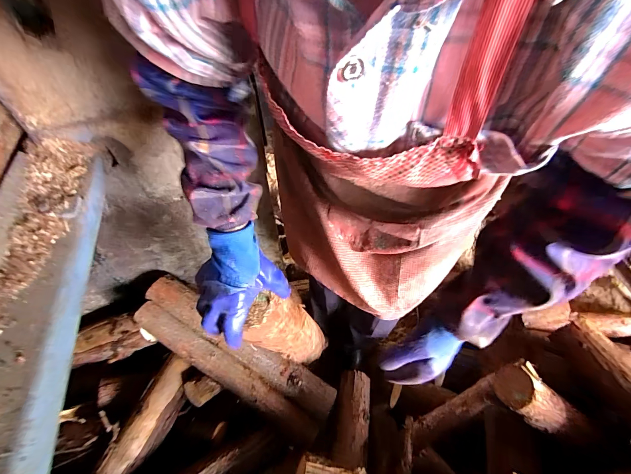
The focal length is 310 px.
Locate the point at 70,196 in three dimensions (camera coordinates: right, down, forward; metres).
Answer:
(-0.385, -0.063, 0.491)

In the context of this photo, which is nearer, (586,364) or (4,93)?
(4,93)

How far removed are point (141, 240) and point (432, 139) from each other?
0.789m

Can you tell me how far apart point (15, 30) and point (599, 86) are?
2.166 feet

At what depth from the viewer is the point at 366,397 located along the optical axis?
0.839 meters

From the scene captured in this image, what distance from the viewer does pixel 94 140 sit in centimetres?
56.8

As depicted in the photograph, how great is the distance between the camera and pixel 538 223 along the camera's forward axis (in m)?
0.303

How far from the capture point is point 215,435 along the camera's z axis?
0.781m

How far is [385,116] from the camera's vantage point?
0.199 meters

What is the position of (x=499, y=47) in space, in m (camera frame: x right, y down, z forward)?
(0.091, -0.093, 0.154)

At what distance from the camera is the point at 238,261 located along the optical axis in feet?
1.349

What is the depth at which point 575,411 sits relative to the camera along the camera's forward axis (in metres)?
0.794

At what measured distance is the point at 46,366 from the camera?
1.104 feet

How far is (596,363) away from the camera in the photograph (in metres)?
0.820

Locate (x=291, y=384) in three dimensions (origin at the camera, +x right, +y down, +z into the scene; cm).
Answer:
(-6.1, 37.7, 80.1)

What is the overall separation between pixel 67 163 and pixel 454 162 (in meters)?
0.625

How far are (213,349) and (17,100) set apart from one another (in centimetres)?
62.1

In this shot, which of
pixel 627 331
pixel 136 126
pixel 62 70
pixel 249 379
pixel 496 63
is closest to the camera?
pixel 496 63

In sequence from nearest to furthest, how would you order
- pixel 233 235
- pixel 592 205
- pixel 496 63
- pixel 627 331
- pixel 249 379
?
pixel 496 63
pixel 592 205
pixel 233 235
pixel 249 379
pixel 627 331

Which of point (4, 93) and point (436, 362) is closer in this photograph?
point (436, 362)

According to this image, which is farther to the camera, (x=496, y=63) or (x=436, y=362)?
(x=436, y=362)

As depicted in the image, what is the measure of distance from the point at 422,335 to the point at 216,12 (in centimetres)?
39.6

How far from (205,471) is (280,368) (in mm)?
262
